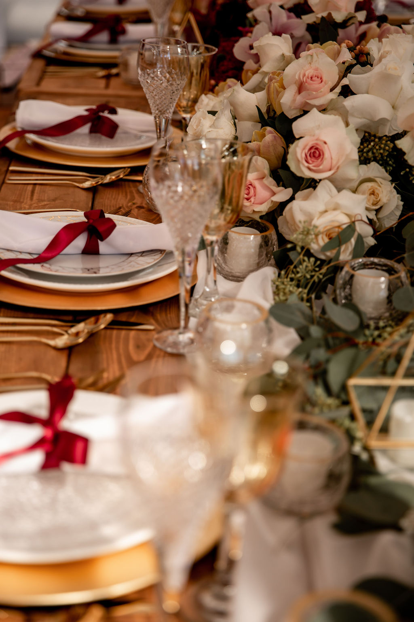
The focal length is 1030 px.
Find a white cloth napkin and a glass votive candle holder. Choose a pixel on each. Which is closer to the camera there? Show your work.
White cloth napkin: pixel (64, 112), depth ~ 177.6 cm
Glass votive candle holder: pixel (311, 469), depth ~ 89.0 cm
Compare the depths: 89.0 < 177.6
Closer to the camera: glass votive candle holder
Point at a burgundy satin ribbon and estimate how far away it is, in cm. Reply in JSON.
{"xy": [95, 30], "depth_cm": 242.6}
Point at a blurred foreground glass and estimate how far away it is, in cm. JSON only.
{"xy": [176, 460], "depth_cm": 82.0}
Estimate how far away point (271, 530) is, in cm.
88.1
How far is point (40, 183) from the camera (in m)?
1.602
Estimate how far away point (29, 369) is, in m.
1.077
